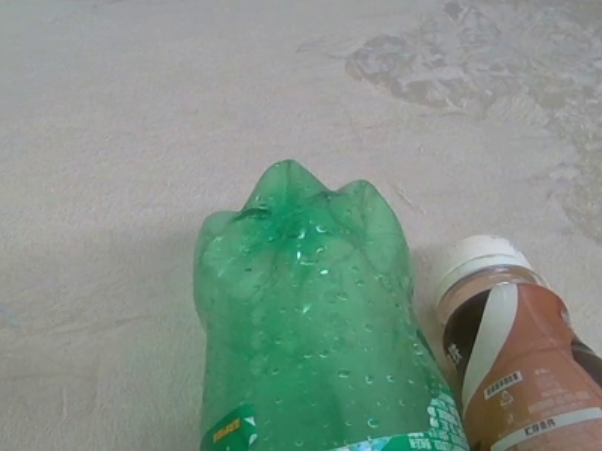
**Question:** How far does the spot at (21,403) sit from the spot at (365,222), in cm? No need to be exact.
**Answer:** 12 centimeters

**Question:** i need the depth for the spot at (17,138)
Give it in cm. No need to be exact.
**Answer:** 26 centimeters

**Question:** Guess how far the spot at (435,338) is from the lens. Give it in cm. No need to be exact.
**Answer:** 21 centimeters

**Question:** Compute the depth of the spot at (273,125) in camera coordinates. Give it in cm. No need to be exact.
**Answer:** 28 centimeters

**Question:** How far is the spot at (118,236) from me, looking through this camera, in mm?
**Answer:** 221 millimeters

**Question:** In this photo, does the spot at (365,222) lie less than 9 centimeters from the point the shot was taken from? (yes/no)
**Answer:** No

